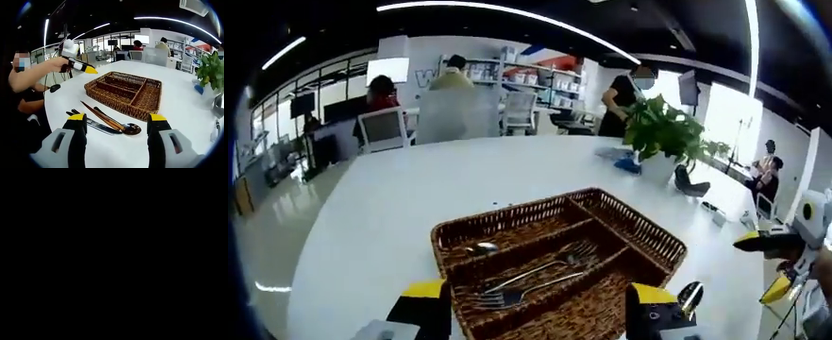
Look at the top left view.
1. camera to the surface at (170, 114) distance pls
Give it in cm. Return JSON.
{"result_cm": 22.5}
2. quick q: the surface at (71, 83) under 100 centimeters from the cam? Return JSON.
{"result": true}
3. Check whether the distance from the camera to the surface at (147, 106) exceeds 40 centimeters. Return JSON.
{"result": false}
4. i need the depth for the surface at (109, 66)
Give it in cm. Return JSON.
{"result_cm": 87.1}
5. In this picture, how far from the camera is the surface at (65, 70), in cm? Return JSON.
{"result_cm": 26.6}
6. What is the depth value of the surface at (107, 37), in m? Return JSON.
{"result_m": 4.986}
